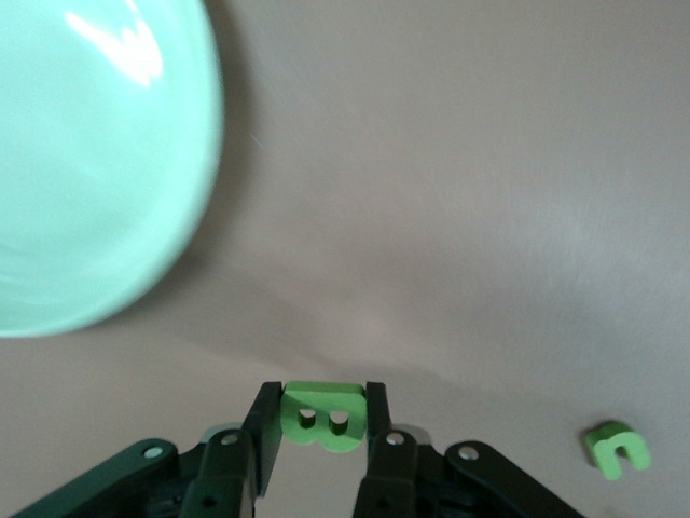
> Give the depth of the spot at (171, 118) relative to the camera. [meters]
Around 0.173 m
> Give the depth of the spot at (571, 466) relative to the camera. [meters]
Around 0.214 m
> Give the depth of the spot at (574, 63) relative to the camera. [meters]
Around 0.173 m
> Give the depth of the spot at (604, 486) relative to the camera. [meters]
Around 0.216 m
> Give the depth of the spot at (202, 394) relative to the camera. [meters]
Around 0.210 m
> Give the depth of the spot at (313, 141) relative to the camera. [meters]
Around 0.182 m
